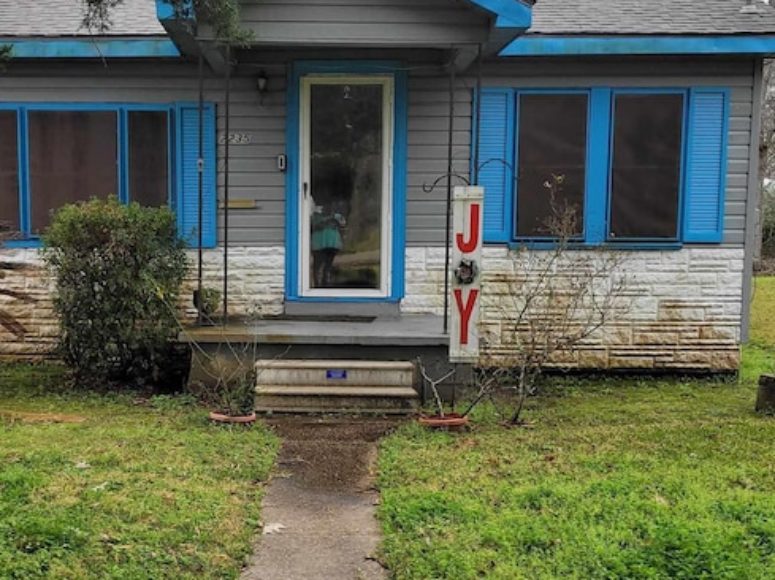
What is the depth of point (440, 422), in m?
6.742
